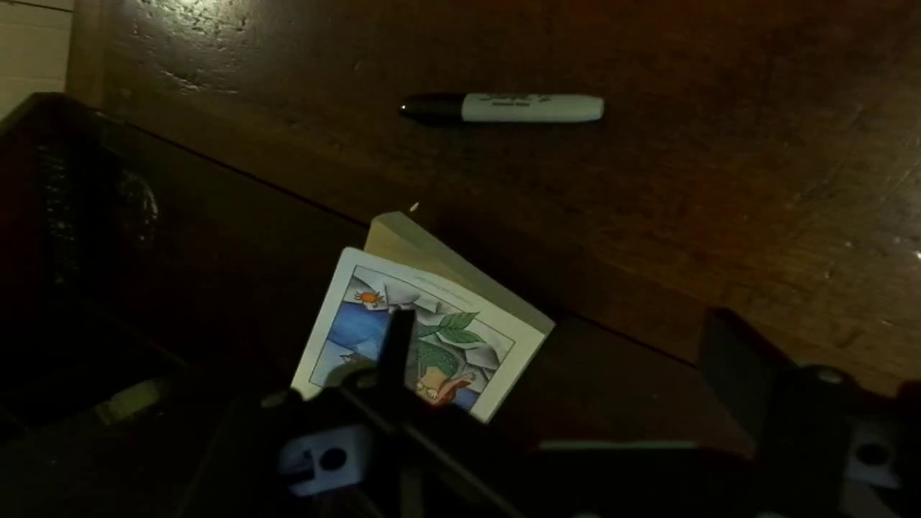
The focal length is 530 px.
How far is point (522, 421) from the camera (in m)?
0.406
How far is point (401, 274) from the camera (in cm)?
32.1
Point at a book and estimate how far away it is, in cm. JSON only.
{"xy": [481, 332], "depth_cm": 32.8}
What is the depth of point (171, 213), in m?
0.536
